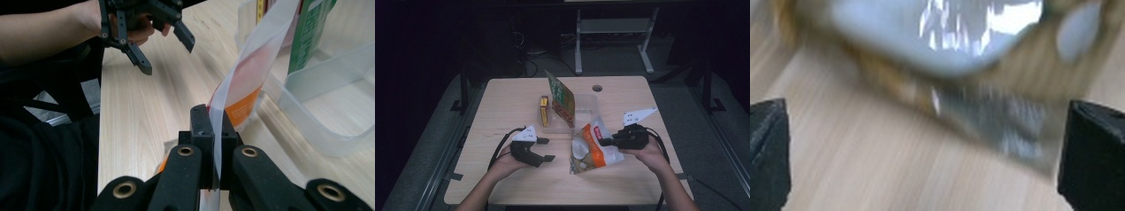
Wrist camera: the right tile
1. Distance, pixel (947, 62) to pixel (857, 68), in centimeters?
approx. 5.3 centimetres
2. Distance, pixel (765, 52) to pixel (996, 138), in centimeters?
approx. 12.0 centimetres
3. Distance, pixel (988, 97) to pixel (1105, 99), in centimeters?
approx. 6.6 centimetres
